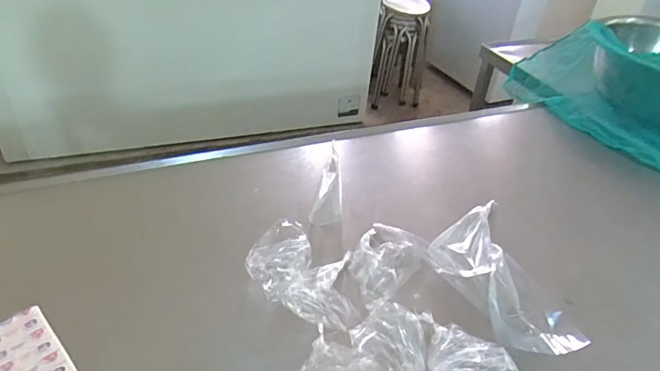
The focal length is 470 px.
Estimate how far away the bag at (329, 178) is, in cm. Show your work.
Opposite edges: (334, 141), (310, 222)
Actual size: about 19.3 cm
Apparent size = sqrt((334 - 310)^2 + (222 - 141)^2) = 84 px
Depth = focal length * actual size / apparent size = 470 * 19.3 / 84 = 108.0 cm
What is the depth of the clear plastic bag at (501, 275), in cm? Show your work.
Opposite edges: (467, 213), (564, 354)
Actual size: about 31.3 cm
Apparent size = sqrt((564 - 467)^2 + (354 - 213)^2) = 171 px
Depth = focal length * actual size / apparent size = 470 * 31.3 / 171 = 86.0 cm
